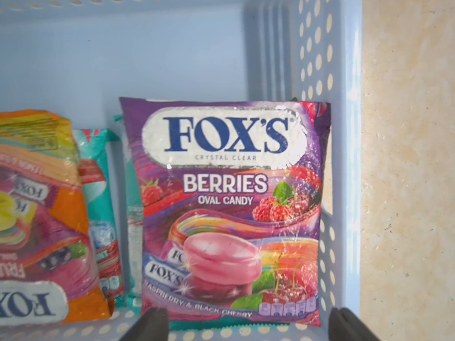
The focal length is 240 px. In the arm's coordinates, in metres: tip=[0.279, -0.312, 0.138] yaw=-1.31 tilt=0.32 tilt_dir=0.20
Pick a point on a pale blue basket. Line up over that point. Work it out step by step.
Pale blue basket: at (65, 33)
Where the gripper would land: (240, 251)
Error right in the picture ≈ -0.134 m
Error up in the picture ≈ 0.143 m
Picture right, in the arm's axes = (cos(yaw), sin(yaw)) = (cos(-1.31), sin(-1.31)) = (0.258, -0.966)
Picture up, in the arm's axes = (-sin(yaw), cos(yaw)) = (0.966, 0.258)
Move = error right * picture right + error up * picture up = -0.134 * (0.258, -0.966) + 0.143 * (0.966, 0.258) = (0.104, 0.166) m
Goal = tip + move = (0.279, -0.312) + (0.104, 0.166) = (0.383, -0.146) m
Length of the move = sqrt(0.104^2 + 0.166^2) = 0.196 m
Already lined up (within 0.02 m)? 0.196 >= 0.02, so no
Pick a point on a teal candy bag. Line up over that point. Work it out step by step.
Teal candy bag: at (91, 139)
Where the gripper would land: (240, 251)
Error right in the picture ≈ -0.111 m
Error up in the picture ≈ 0.067 m
Picture right, in the arm's axes = (cos(yaw), sin(yaw)) = (cos(-1.31), sin(-1.31)) = (0.258, -0.966)
Picture up, in the arm's axes = (-sin(yaw), cos(yaw)) = (0.966, 0.258)
Move = error right * picture right + error up * picture up = -0.111 * (0.258, -0.966) + 0.067 * (0.966, 0.258) = (0.036, 0.125) m
Goal = tip + move = (0.279, -0.312) + (0.036, 0.125) = (0.315, -0.187) m
Length of the move = sqrt(0.036^2 + 0.125^2) = 0.130 m
Already lined up (within 0.02 m)? 0.130 >= 0.02, so no
